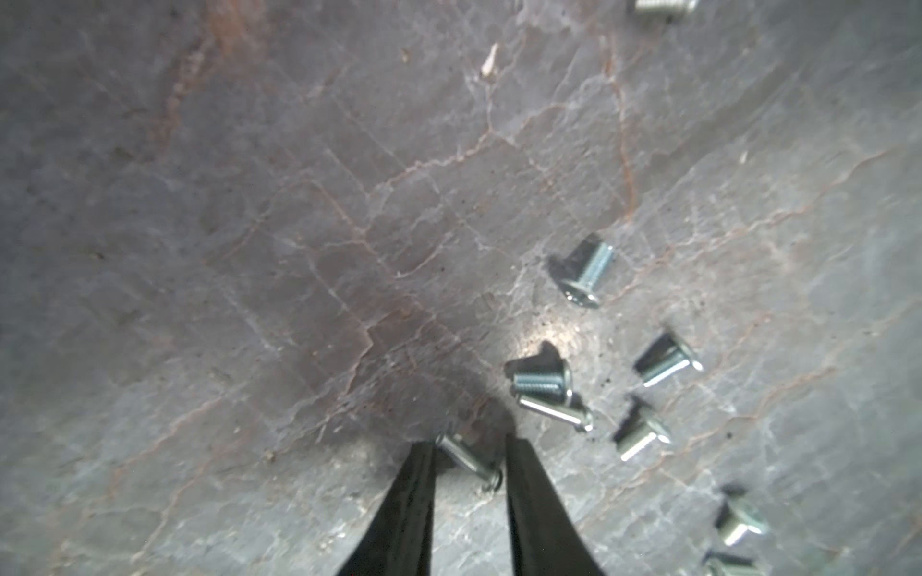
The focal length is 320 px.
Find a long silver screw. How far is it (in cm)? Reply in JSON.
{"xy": [651, 430], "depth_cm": 9.3}
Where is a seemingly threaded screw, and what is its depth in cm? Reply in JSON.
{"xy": [529, 382], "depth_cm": 8.9}
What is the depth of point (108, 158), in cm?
7.0
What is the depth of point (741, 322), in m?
0.10
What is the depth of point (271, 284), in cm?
7.9
